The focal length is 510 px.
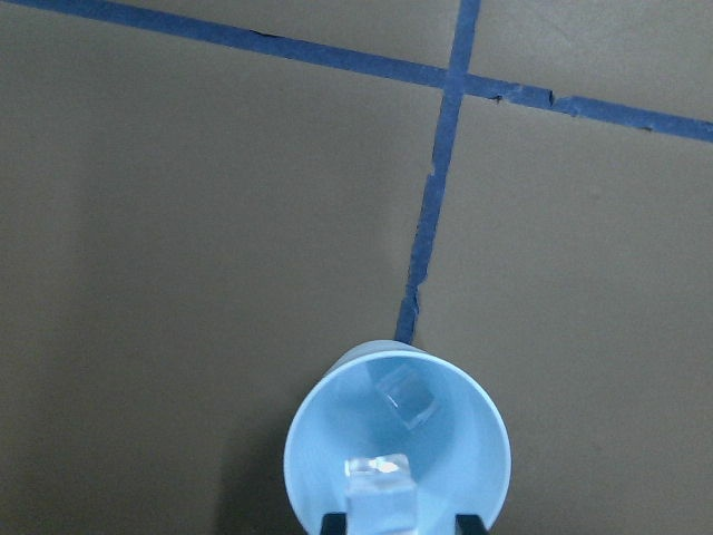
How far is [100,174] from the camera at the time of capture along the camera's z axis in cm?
25.2

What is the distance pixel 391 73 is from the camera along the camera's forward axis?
0.825 ft

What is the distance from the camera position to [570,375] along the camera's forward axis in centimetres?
25.8

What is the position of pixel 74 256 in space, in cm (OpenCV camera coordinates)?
(-14.0, -0.4, 25.4)

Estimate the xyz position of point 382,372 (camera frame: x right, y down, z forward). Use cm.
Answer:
(1.2, 5.2, 25.0)

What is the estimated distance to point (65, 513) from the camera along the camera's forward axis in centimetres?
25.8

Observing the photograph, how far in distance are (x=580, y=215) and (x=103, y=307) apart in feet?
0.79

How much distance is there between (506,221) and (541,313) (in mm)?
49

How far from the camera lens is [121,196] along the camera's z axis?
0.25m

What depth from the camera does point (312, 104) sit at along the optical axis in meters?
0.25

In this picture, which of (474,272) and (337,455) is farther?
(474,272)

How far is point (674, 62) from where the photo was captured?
0.828 feet

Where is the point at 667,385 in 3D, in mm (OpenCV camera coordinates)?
(156, 60, 258)

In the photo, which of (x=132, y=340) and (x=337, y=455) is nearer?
(x=337, y=455)

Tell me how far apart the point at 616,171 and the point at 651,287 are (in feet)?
0.20

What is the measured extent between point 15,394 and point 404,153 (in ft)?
0.75

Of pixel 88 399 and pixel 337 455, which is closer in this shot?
pixel 337 455

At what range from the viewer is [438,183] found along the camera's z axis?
0.833 feet

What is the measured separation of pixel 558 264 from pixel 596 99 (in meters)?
0.08

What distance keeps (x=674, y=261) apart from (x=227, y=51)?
24.3 centimetres

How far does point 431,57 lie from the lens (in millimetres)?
251
